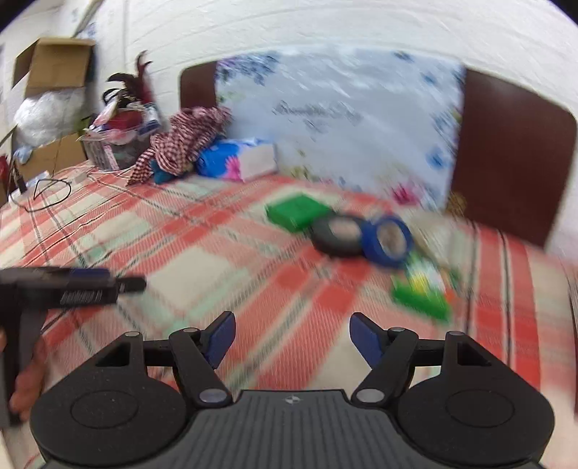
[request] Of the point at column 465, row 286 and the point at column 317, row 207, is the latter farther from the camera? Answer yes or no.
[reply] Yes
[request] Quick one: depth of the point at column 301, row 174 in cm?
[reply] 50.5
[request] Report the depth value at the point at column 85, row 196. Measure in cm.
[reply] 46.8
[request] How far away does the point at column 118, row 125 sit from the point where this was shot in cm?
[reply] 54.5
[request] is the point at column 181, row 77 more distant from the lens than the point at column 265, row 372
Answer yes or no.
[reply] Yes
